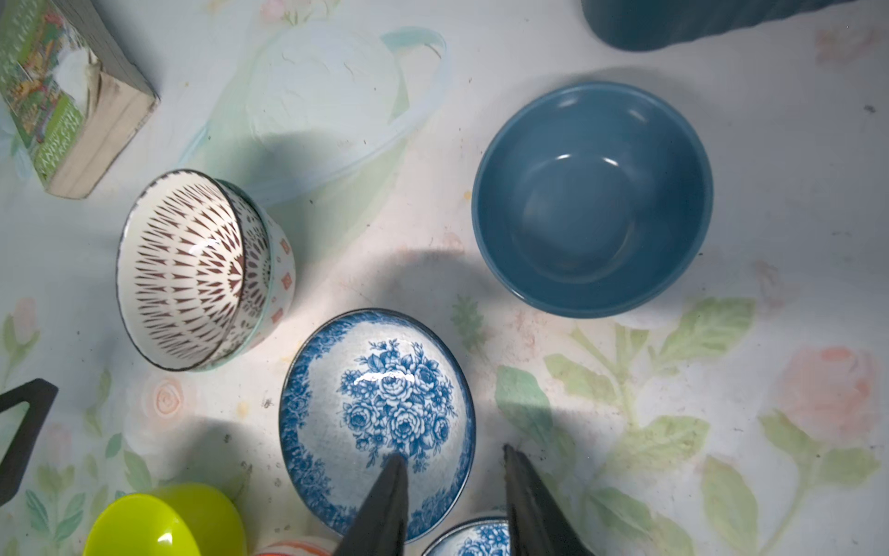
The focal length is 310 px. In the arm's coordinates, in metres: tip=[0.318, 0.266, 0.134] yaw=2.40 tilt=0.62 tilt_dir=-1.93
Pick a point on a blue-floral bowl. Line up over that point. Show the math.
Blue-floral bowl: pixel (375, 396)
Where the gripper would land: (494, 385)
Gap right in the picture ≈ -0.075 m
Gap up in the picture ≈ -0.007 m
Picture right, in the arm's axes = (cos(yaw), sin(yaw)) = (cos(2.40), sin(2.40)) = (-0.737, 0.675)
Picture up, in the arm's axes = (-sin(yaw), cos(yaw)) = (-0.675, -0.737)
Move = gap right · picture right + gap up · picture up = -0.075 · (-0.737, 0.675) + (-0.007) · (-0.675, -0.737) = (0.060, -0.045) m
New position = tip + move = (0.318, 0.266) + (0.060, -0.045) = (0.378, 0.221) m
Distance to move = √(0.060² + (-0.045)²) = 0.075 m
Lined up before moving (within 0.02 m)? 0.075 ≥ 0.02, so no
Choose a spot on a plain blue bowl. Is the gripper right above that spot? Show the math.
Plain blue bowl: pixel (594, 192)
Where the gripper would land: (494, 385)
Gap right in the picture ≈ 0.066 m
Gap up in the picture ≈ 0.119 m
Picture right, in the arm's axes = (cos(yaw), sin(yaw)) = (cos(2.40), sin(2.40)) = (-0.737, 0.675)
Picture up, in the arm's axes = (-sin(yaw), cos(yaw)) = (-0.675, -0.737)
Move = gap right · picture right + gap up · picture up = 0.066 · (-0.737, 0.675) + 0.119 · (-0.675, -0.737) = (-0.129, -0.043) m
New position = tip + move = (0.318, 0.266) + (-0.129, -0.043) = (0.189, 0.223) m
Distance to move = √((-0.129)² + (-0.043)²) = 0.136 m
Lined up (within 0.02 m)? 0.136 ≥ 0.02, so no
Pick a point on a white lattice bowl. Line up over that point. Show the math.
White lattice bowl: pixel (205, 255)
Where the gripper would land: (494, 385)
Gap right in the picture ≈ -0.209 m
Gap up in the picture ≈ 0.083 m
Picture right, in the arm's axes = (cos(yaw), sin(yaw)) = (cos(2.40), sin(2.40)) = (-0.737, 0.675)
Picture up, in the arm's axes = (-sin(yaw), cos(yaw)) = (-0.675, -0.737)
Move = gap right · picture right + gap up · picture up = -0.209 · (-0.737, 0.675) + 0.083 · (-0.675, -0.737) = (0.098, -0.202) m
New position = tip + move = (0.318, 0.266) + (0.098, -0.202) = (0.416, 0.064) m
Distance to move = √(0.098² + (-0.202)²) = 0.225 m
Lined up before moving (within 0.02 m)? 0.225 ≥ 0.02, so no
